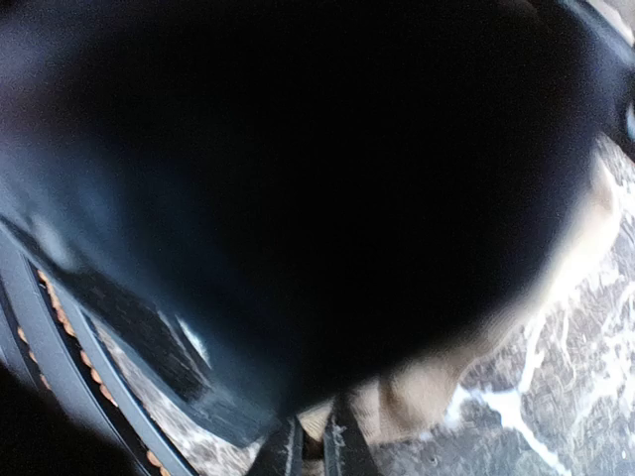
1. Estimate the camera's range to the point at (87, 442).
0.107 meters
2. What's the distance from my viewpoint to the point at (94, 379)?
0.114 meters
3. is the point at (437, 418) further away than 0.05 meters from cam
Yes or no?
yes
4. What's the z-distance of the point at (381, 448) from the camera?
0.109 meters
